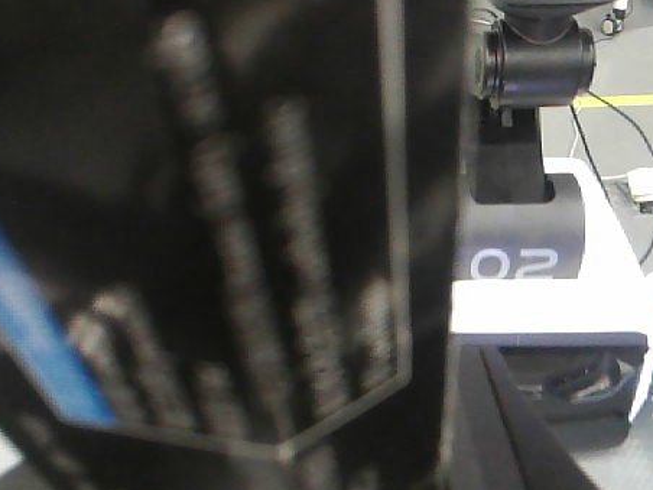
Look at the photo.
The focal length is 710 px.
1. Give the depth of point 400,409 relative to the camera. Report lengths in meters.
0.062m
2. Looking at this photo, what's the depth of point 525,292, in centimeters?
114.2cm
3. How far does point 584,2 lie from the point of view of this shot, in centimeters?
79.8cm
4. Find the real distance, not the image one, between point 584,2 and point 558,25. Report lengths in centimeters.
11.2cm
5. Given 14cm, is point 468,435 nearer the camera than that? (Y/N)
Y
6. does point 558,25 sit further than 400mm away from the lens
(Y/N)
Y
